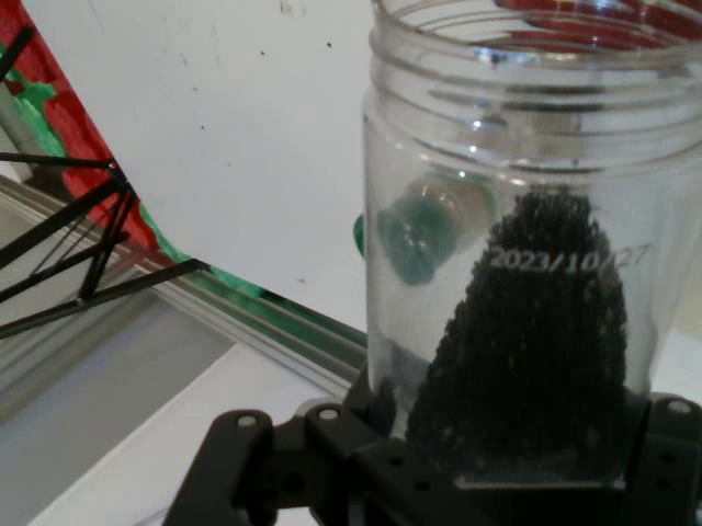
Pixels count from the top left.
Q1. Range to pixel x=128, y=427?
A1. About 93 centimetres

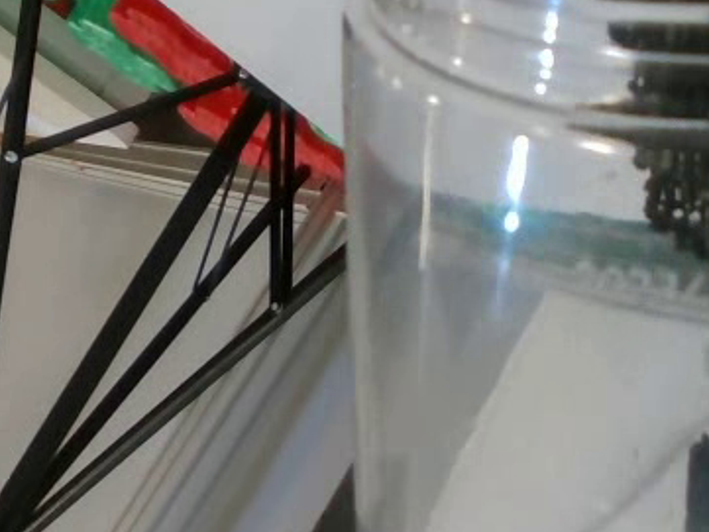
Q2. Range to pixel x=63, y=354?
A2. About 186 centimetres

